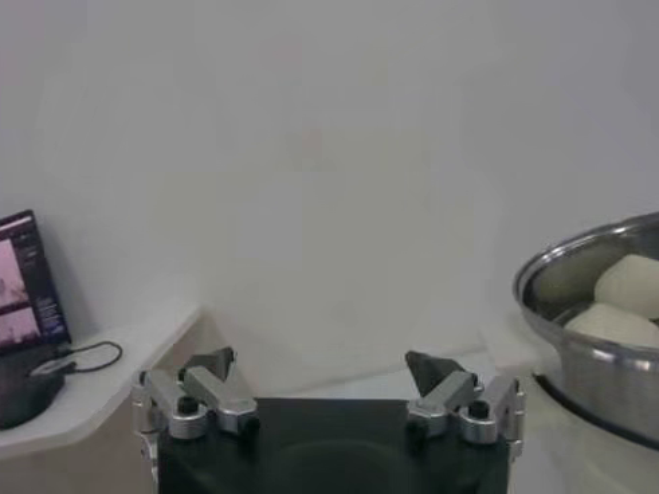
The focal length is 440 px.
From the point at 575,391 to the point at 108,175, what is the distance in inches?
29.49

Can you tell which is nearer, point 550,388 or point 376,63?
point 550,388

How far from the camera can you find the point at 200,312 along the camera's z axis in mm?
788

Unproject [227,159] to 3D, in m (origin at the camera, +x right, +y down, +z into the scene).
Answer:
(-0.172, -0.147, 0.731)

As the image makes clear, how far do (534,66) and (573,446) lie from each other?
1.670 feet

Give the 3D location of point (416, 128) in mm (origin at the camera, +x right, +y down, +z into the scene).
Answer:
(133, -183, 691)

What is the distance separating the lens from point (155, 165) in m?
0.745

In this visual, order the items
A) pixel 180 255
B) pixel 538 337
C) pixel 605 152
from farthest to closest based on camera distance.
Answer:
pixel 180 255
pixel 605 152
pixel 538 337

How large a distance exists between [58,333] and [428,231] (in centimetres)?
68.3

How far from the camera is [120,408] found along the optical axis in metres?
0.849

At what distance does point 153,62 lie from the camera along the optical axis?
2.324 feet

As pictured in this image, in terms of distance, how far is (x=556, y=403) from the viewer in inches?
14.45

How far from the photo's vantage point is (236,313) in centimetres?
78.6

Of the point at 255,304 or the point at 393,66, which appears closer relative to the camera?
the point at 393,66

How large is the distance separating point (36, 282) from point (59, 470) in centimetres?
43.0

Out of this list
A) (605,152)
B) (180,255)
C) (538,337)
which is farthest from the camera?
(180,255)

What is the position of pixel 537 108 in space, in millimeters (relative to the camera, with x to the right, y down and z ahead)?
(304, -204, 664)

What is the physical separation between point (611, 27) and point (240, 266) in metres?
0.652

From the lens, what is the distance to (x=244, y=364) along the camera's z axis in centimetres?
80.5

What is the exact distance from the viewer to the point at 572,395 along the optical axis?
344 mm

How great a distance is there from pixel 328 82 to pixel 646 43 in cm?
43.9

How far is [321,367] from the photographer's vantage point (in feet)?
2.588

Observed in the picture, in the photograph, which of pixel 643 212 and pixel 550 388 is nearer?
pixel 550 388
